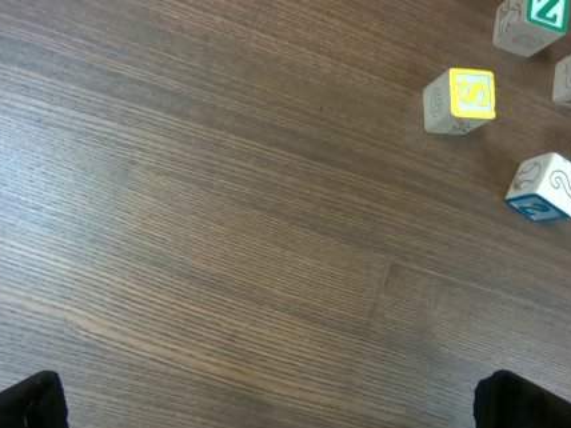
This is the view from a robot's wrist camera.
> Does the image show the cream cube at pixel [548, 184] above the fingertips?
yes
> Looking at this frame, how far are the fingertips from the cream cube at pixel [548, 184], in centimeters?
24.2
